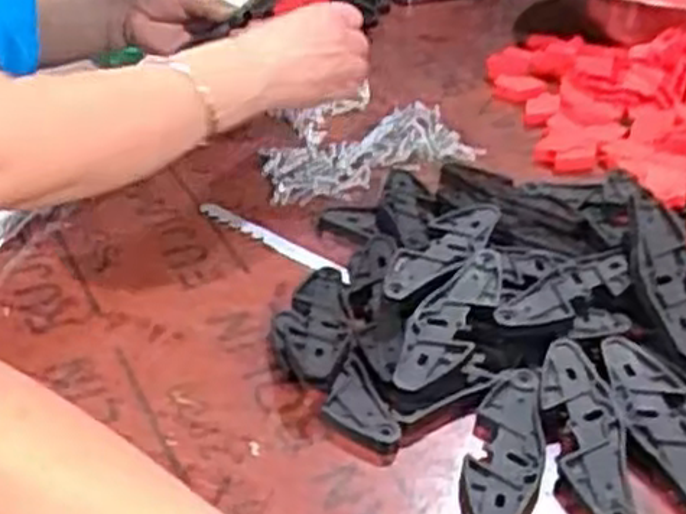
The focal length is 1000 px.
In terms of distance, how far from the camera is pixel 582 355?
2.066 feet

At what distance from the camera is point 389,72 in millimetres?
1003

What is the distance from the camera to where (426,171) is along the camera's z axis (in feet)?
2.793

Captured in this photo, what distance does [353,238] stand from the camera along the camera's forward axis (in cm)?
75.7

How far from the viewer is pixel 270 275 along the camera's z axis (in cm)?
72.9

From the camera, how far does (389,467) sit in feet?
1.922

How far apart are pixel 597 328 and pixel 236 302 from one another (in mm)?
243

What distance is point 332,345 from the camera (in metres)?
0.637

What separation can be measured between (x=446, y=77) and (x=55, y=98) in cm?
44.1

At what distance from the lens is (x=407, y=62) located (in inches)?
39.65

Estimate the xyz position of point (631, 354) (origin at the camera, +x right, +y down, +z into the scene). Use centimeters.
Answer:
(17.9, 6.1, 63.9)

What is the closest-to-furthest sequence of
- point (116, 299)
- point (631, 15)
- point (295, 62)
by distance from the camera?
point (116, 299) → point (295, 62) → point (631, 15)

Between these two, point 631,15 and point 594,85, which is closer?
point 594,85

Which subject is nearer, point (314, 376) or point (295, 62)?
point (314, 376)

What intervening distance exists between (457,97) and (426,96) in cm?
3.3

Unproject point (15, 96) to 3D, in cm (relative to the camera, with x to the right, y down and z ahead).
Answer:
(-21.1, -10.4, 63.4)

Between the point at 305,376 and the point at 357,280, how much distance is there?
111 mm

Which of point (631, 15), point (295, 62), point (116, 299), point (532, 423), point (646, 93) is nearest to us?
point (532, 423)

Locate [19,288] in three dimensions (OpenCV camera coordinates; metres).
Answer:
(-0.232, 0.022, 0.705)

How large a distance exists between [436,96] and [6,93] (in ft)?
1.426

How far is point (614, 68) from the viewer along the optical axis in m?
0.934

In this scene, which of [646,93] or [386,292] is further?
[646,93]

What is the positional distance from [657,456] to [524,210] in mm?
244
